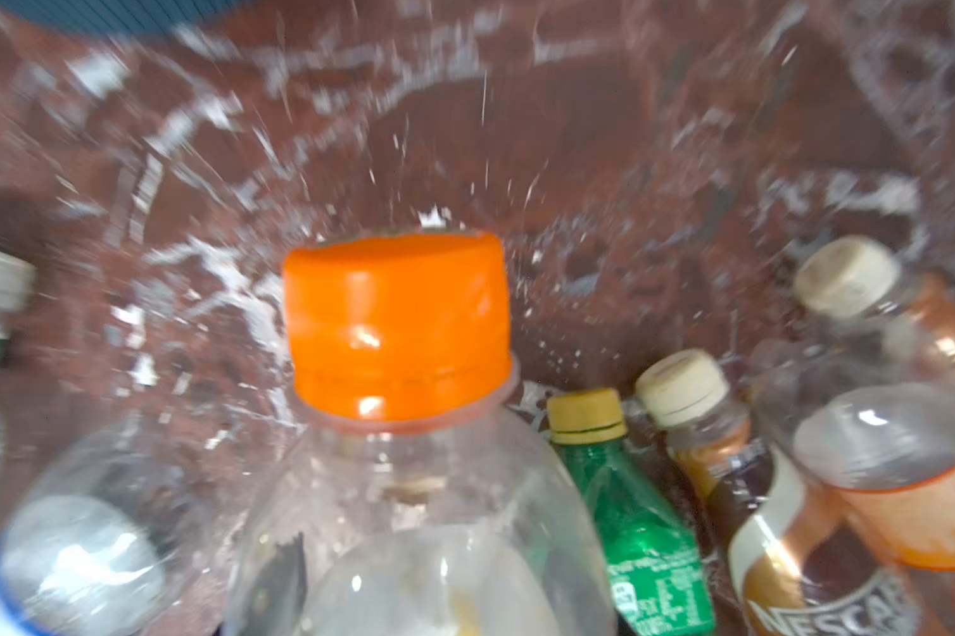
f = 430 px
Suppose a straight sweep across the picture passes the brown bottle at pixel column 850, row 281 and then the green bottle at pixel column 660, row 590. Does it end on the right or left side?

left

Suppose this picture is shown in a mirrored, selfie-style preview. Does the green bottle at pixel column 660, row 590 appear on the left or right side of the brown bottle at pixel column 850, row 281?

right

